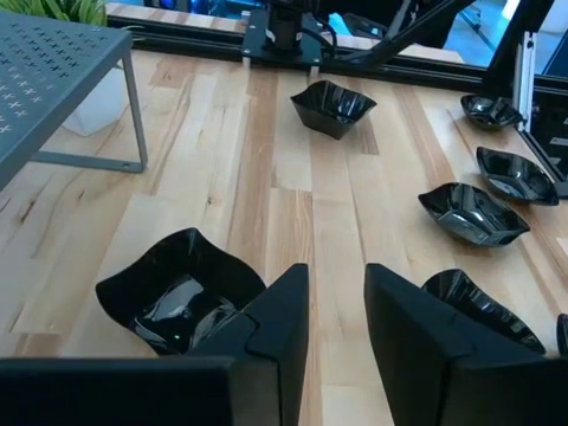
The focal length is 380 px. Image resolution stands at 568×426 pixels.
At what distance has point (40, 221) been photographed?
33.4 cm

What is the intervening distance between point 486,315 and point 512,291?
0.242 ft

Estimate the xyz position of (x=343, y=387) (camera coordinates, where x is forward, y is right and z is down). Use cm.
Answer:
(25.6, 4.1, 11.9)

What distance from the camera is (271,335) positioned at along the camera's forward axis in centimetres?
6.5

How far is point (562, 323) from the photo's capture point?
283 millimetres

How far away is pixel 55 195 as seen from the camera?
1.175ft

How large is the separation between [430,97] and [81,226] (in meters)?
0.514

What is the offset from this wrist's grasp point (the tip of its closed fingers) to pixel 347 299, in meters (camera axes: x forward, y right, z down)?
(0.199, 0.036, 0.050)

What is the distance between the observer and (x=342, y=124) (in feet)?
1.515

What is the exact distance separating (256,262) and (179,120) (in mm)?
233

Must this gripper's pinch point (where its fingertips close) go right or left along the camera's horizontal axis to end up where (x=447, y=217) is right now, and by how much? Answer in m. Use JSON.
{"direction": "right", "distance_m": 0.143}

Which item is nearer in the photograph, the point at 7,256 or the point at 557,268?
the point at 7,256

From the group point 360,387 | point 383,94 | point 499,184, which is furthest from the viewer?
point 383,94

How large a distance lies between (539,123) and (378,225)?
47.5cm

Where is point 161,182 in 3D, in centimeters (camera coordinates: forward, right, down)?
(38.5, -12.0, -3.0)

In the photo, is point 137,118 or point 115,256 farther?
point 137,118

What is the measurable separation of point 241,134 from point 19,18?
0.743 feet

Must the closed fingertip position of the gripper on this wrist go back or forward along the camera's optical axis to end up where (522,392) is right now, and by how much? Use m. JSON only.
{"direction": "back", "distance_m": 0.068}

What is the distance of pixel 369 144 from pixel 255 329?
1.433 ft

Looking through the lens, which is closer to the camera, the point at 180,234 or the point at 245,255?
the point at 180,234

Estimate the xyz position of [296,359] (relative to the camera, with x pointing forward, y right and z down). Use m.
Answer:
(0.076, 0.003, 0.029)

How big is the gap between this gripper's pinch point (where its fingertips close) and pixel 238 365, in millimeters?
75

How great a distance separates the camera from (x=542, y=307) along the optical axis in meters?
0.320

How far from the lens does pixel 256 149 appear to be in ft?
1.450

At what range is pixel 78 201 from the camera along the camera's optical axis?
1.164 ft

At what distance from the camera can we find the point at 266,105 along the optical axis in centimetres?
51.6

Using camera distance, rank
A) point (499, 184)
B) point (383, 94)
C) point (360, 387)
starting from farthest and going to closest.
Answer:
point (383, 94)
point (499, 184)
point (360, 387)
